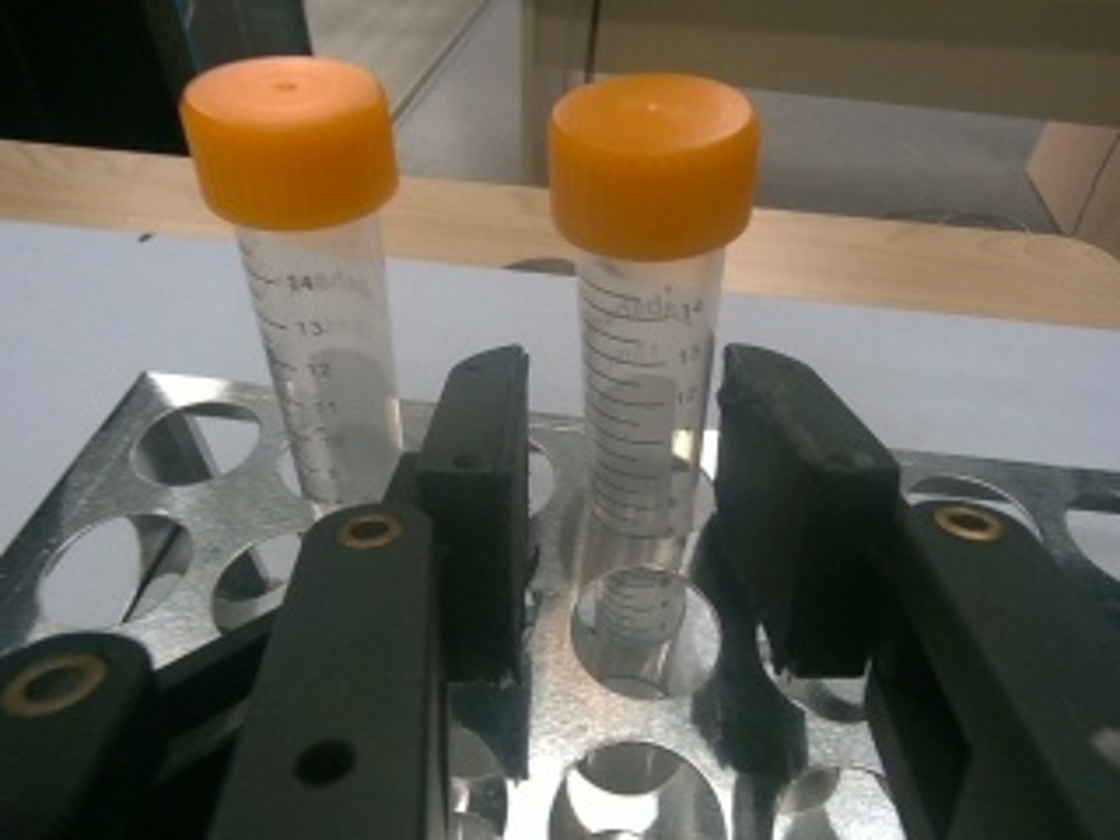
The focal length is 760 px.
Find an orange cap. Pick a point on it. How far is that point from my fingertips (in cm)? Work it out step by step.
Where the fingertips would meet: at (630, 464), depth ≈ 11.2 cm
Orange cap: at (285, 113), depth ≈ 7.5 cm
Ahead = object depth - fingertip depth = 7.5 - 11.2 = -3.7 cm
Right of the fingertips ≈ -3.7 cm
Down from the fingertips ≈ -3.7 cm
Distance = √(ahead² + right² + down²) = √((-3.7)² + (-3.7)² + (-3.7)²) = 6.4 cm
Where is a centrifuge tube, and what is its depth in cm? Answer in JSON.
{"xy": [656, 134], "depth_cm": 6.2}
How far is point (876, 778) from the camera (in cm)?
7.4
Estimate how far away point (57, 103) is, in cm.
116.5
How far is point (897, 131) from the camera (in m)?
1.968
